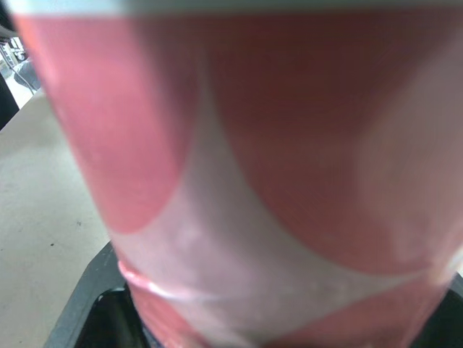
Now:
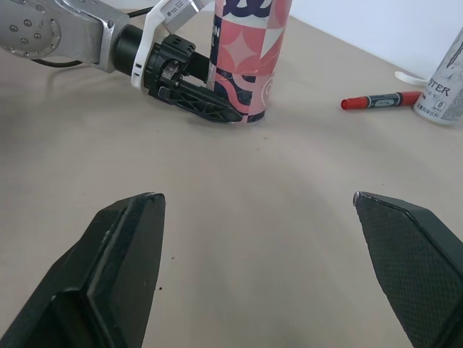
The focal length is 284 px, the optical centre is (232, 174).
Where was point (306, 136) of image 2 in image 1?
out of view
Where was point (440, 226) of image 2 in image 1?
on the gripper
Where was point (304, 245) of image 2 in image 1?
out of view
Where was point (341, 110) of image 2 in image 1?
out of view
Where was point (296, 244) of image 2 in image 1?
out of view
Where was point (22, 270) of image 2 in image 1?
out of view
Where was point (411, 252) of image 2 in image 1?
on the gripper
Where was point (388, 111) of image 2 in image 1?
out of view
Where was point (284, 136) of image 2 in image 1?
out of view
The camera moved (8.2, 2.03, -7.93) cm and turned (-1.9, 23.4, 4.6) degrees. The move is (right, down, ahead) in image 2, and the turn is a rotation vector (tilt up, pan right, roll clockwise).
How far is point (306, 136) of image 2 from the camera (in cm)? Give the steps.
Same point in image 1: out of view, so can't triangulate
Estimated depth: about 30.3 cm
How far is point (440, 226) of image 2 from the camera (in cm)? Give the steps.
Same point in image 1: it moves with the camera, so can't triangulate
Estimated depth: about 6.9 cm
